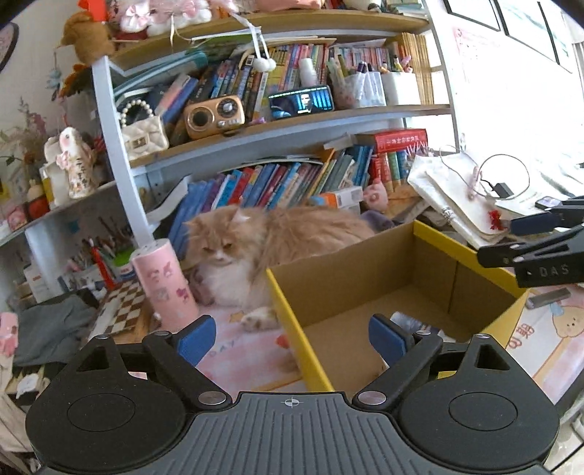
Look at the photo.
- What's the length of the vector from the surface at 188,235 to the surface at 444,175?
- Approximately 609 mm
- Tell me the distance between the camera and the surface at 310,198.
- Approximately 694 mm
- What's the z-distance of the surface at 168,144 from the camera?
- Approximately 563 mm
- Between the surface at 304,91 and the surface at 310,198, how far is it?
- Approximately 278 mm
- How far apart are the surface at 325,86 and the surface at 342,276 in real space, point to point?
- Approximately 488 mm
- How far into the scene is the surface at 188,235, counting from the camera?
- Approximately 511 mm
